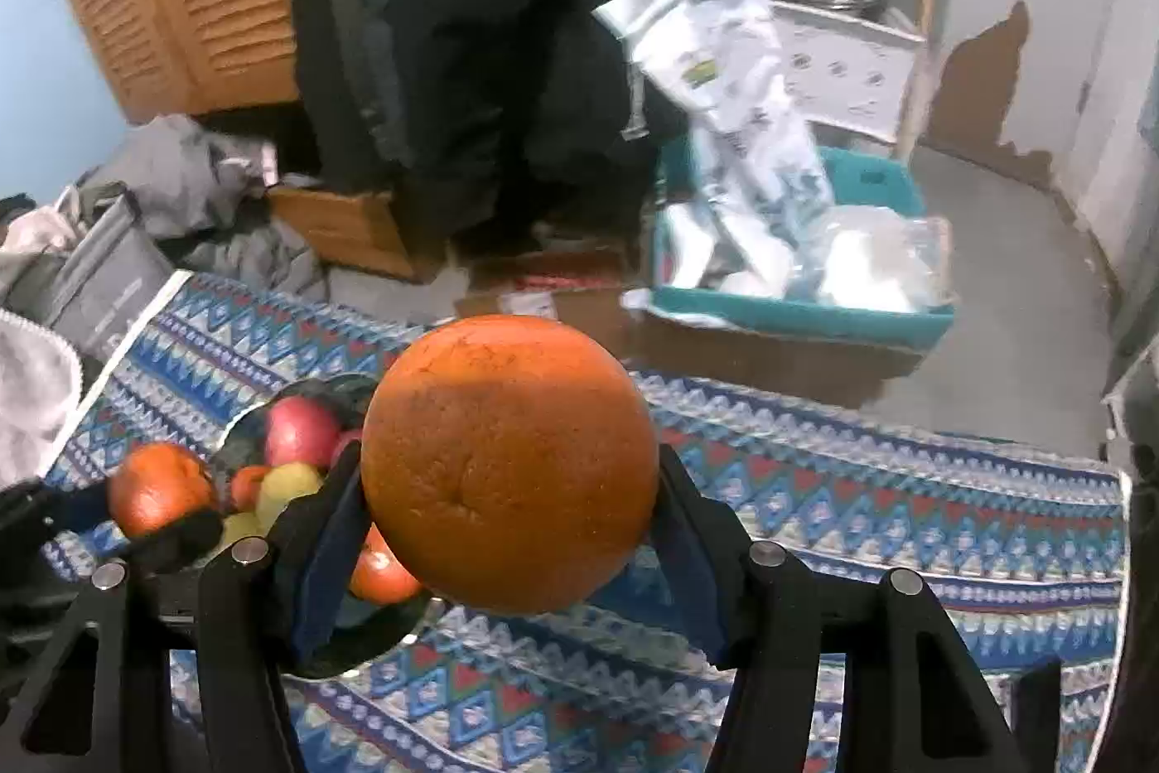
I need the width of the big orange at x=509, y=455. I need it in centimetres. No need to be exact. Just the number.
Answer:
6
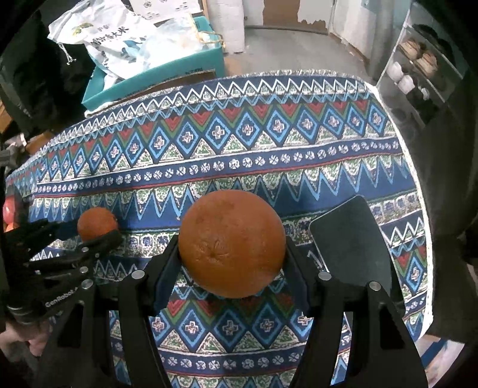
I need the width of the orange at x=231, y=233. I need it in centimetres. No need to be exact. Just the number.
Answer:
6
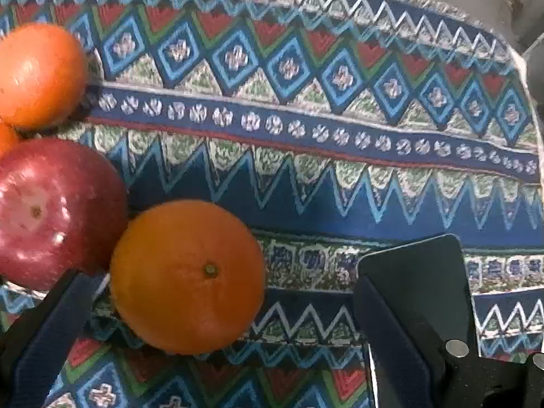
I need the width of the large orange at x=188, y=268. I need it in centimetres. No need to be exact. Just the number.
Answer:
6
